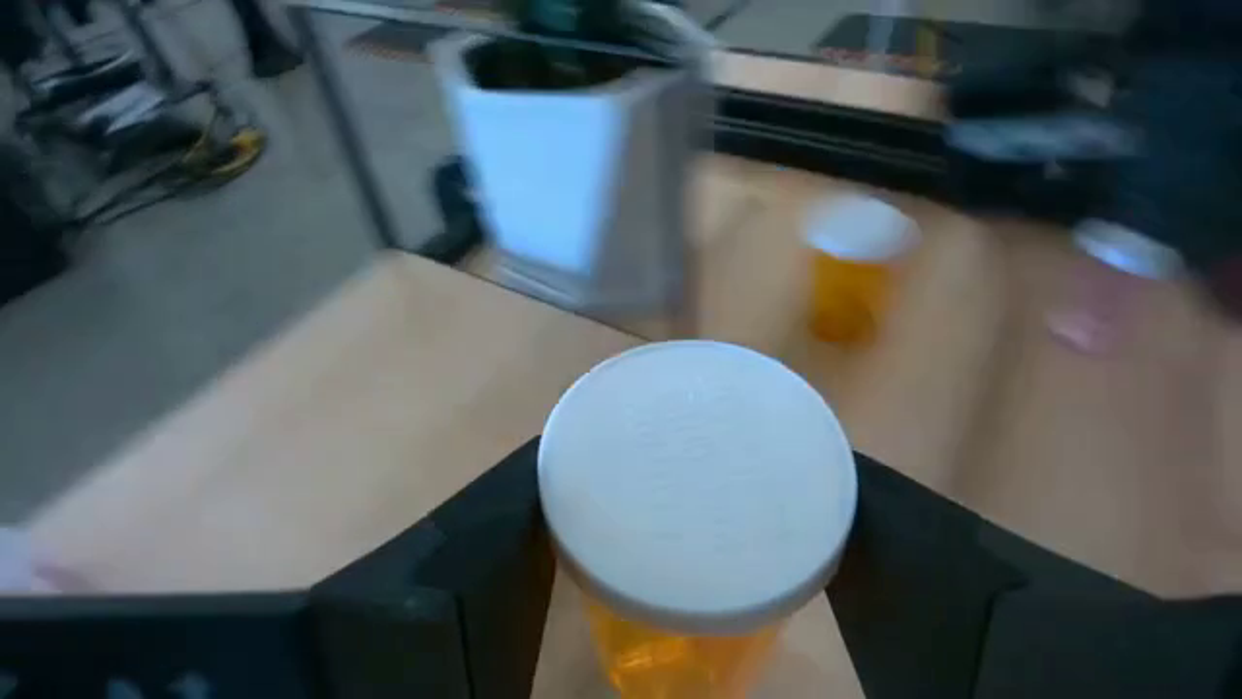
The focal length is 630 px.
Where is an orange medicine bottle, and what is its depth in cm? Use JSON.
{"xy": [693, 476], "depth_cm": 8.8}
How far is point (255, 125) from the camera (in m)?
2.61
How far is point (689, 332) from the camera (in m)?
0.37
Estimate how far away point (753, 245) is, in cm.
42.7
